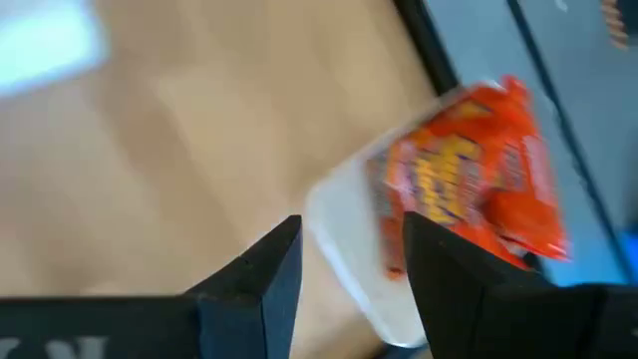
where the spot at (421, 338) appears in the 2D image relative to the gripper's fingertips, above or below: Below.
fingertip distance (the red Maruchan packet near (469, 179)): 16.3 cm.
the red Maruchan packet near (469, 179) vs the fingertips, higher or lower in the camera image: Higher.
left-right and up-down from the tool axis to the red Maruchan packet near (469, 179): Right: 9.9 cm, then down: 2.8 cm.
